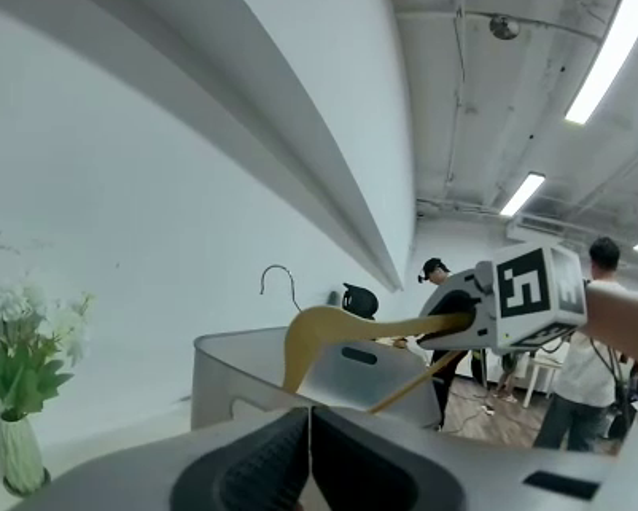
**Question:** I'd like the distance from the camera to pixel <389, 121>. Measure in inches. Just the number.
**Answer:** 53.4

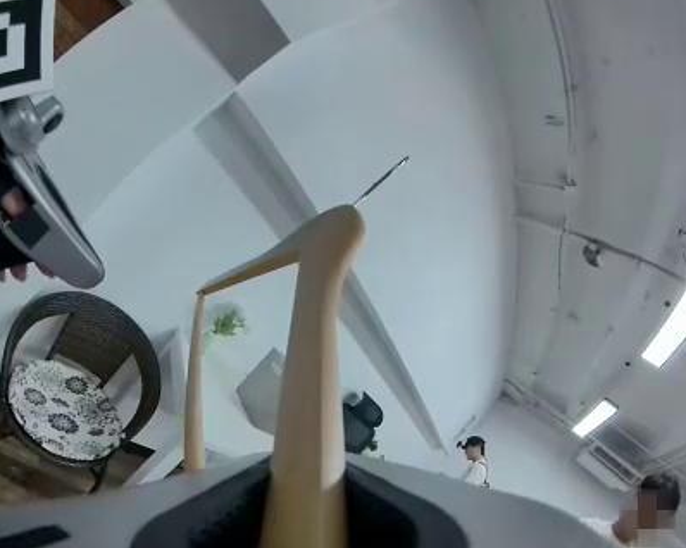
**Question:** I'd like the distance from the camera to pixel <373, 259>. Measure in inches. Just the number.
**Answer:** 50.0

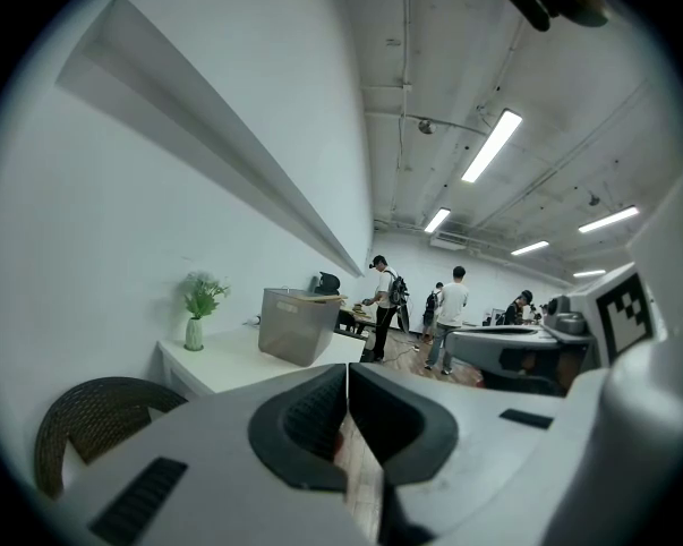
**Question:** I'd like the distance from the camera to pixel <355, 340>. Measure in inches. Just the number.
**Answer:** 38.9

